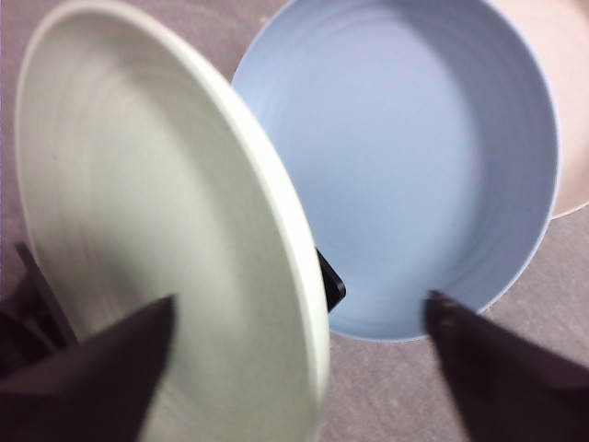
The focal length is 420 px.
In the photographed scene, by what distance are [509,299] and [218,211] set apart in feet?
0.937

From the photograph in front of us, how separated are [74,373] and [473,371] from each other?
91 mm

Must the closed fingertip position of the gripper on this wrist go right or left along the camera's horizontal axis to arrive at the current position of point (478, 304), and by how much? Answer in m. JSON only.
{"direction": "right", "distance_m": 0.085}

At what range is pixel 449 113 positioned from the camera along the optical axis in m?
0.217

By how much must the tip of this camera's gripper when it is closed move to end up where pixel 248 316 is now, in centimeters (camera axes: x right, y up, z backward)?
(-1.9, -0.7, -1.8)

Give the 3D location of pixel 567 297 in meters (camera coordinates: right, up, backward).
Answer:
(0.228, -0.065, -0.360)

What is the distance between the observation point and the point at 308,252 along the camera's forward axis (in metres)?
0.113

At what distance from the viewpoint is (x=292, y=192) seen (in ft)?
0.376

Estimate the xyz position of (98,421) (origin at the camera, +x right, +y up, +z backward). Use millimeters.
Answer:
(-44, -43, -90)

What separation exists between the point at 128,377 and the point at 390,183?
18.1 cm

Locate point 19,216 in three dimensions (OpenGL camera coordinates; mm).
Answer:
(-191, 3, -284)

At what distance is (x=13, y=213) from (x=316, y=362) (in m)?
0.268

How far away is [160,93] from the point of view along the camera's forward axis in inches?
5.87

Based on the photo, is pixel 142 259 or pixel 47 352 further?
pixel 47 352

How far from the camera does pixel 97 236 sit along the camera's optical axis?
20.5cm

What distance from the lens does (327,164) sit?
0.881 feet

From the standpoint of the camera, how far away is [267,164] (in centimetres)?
11.1

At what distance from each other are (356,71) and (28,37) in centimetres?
31.1

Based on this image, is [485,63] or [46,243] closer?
[485,63]

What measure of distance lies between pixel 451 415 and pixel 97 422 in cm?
25.3

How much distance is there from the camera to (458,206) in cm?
21.8

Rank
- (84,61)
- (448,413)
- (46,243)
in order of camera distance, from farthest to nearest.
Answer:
(448,413) → (46,243) → (84,61)

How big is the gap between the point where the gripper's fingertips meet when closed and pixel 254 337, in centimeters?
2.8

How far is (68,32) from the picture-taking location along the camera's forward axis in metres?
0.158

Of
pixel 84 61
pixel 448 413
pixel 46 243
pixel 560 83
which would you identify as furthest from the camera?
pixel 560 83

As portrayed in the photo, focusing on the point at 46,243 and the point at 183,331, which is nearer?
the point at 183,331

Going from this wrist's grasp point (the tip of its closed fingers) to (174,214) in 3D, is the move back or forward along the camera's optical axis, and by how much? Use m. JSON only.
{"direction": "forward", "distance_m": 0.035}
